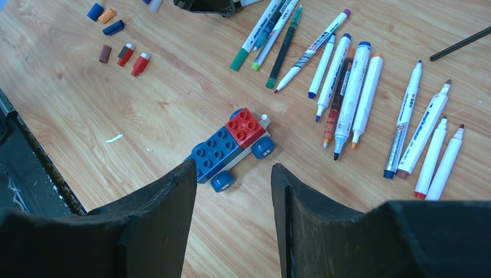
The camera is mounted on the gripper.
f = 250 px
Query: Would the hand remain short of the blue-and-red block car following a 0.14 m forward move along its axis? Return a boolean.
Result: false
